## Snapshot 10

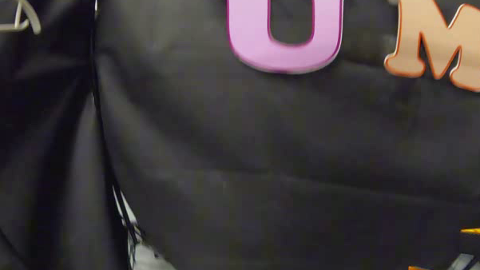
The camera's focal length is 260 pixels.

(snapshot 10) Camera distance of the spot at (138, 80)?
Estimated at 21.6 in.
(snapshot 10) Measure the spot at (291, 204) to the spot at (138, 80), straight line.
About 18.7 in.
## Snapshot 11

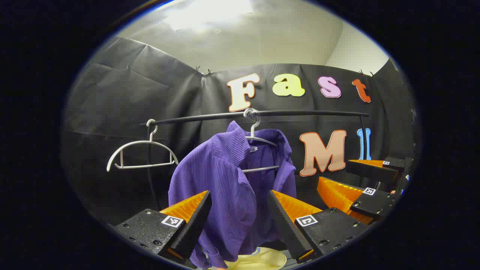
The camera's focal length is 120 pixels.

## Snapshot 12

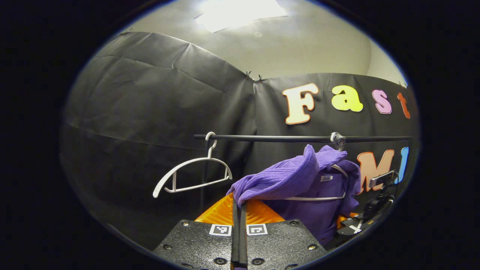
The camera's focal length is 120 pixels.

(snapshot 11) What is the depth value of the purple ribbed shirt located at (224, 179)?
Somewhere near 7.9 in.
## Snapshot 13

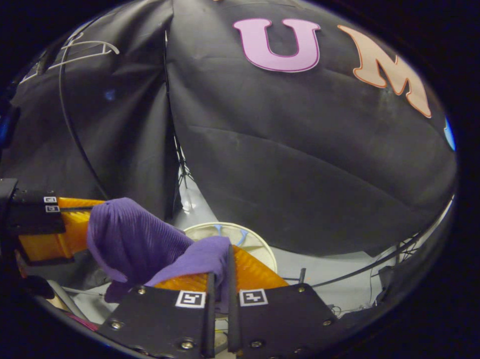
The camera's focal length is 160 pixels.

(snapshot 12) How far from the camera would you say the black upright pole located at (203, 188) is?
Looks like 12.6 in.
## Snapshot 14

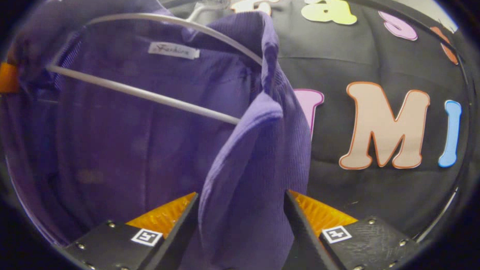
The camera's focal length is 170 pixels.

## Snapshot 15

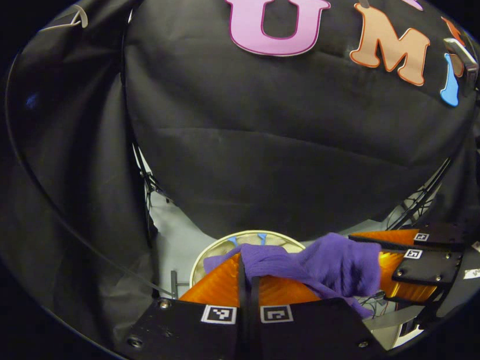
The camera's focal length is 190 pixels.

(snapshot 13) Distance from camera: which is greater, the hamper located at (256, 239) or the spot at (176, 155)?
The spot at (176, 155) is more distant.
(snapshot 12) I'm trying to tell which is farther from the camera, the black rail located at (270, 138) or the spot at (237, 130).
The spot at (237, 130) is deeper.
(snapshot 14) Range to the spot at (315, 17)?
Approximately 18.3 in.
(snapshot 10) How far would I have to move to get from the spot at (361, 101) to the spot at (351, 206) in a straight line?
Just about 10.8 in.
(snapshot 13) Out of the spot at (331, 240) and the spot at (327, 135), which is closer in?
The spot at (327, 135).
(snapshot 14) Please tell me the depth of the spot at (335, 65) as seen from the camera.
16.8 in from the camera.
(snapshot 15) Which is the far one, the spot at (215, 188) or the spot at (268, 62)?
The spot at (215, 188).
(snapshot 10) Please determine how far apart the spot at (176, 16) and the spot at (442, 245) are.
Around 37.9 in, point to point.
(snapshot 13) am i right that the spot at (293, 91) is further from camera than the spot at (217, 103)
no
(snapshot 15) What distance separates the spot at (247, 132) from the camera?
The camera is 19.9 in from the spot at (247, 132).
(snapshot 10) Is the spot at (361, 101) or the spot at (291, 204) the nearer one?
The closer one is the spot at (361, 101).
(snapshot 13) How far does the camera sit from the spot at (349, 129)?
Depth: 14.8 in.
